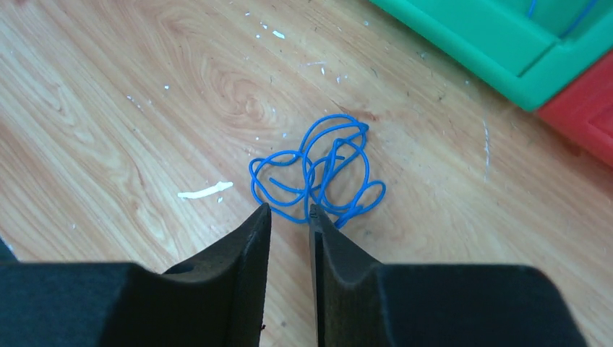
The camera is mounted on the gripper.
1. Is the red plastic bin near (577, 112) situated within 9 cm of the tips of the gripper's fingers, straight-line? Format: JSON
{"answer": false}
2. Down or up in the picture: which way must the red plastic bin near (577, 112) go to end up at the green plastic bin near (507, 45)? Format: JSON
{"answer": "up"}
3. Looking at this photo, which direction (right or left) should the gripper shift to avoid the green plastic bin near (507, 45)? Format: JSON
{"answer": "left"}
